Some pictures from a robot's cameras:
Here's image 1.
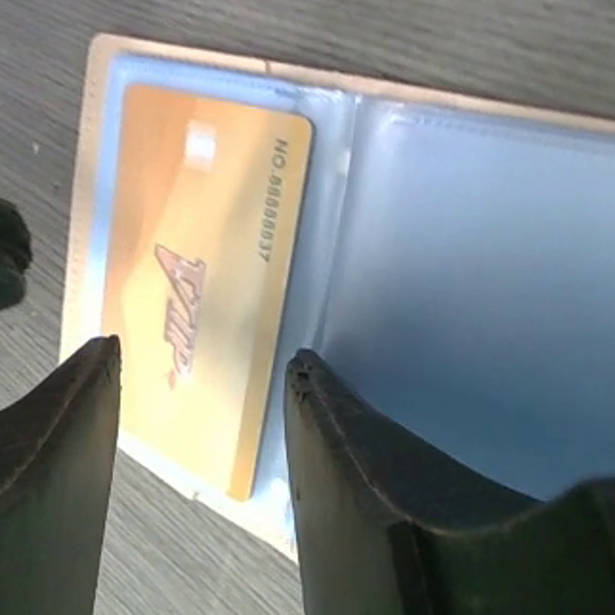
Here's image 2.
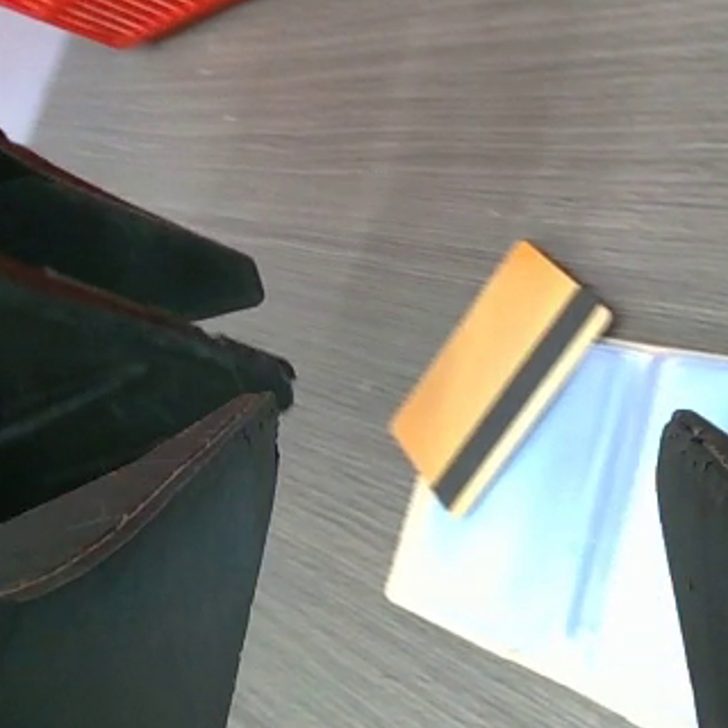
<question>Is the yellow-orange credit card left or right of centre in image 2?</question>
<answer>right</answer>
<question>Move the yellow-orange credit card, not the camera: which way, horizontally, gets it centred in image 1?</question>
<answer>right</answer>
